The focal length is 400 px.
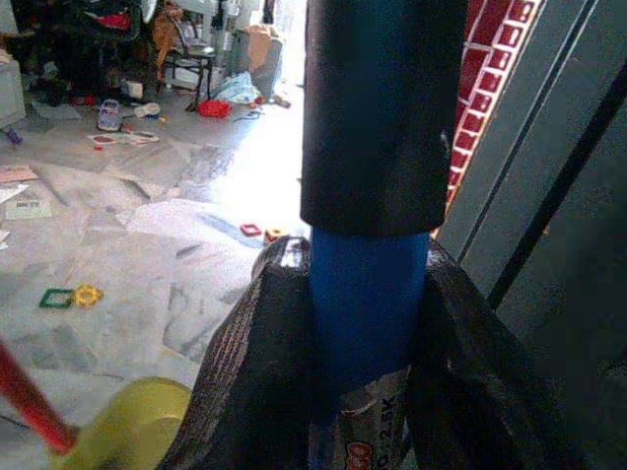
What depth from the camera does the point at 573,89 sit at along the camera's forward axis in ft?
1.258

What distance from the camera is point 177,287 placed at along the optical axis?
1.310 m

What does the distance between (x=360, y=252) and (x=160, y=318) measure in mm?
1233

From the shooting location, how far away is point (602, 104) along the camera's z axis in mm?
390

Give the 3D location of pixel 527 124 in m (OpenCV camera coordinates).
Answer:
(0.215, -0.111, 0.400)

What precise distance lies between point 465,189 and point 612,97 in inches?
6.17

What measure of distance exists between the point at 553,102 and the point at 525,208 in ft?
0.378

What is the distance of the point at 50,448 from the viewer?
0.567 m

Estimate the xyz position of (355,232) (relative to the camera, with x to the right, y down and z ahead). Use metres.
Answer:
(0.006, -0.001, 0.060)

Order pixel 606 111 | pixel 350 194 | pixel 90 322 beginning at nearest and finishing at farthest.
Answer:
pixel 350 194 → pixel 606 111 → pixel 90 322

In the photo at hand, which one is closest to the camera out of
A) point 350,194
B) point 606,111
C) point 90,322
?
point 350,194

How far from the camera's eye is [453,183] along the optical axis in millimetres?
436

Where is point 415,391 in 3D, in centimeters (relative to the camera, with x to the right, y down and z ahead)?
(1.8, 2.8, 7.1)

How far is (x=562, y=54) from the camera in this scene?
0.369 m

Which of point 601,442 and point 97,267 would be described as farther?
point 97,267

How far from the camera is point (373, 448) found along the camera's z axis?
0.254 ft

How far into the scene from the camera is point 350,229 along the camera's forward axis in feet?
0.198

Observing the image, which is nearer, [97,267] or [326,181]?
[326,181]

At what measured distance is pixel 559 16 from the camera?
0.355 m

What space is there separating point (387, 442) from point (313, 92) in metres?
0.066

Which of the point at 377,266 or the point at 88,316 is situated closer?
the point at 377,266

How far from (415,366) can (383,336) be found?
0.034 ft
